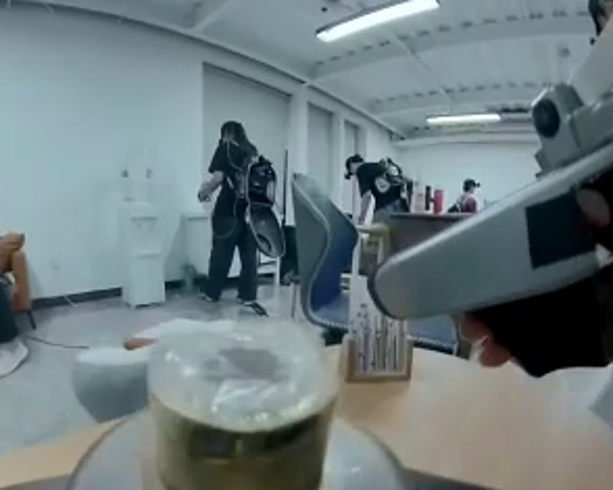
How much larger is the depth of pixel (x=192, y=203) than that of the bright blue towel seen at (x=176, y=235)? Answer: I don't see the bright blue towel anywhere in the frame.
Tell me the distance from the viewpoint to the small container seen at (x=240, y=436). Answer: About 0.05m.
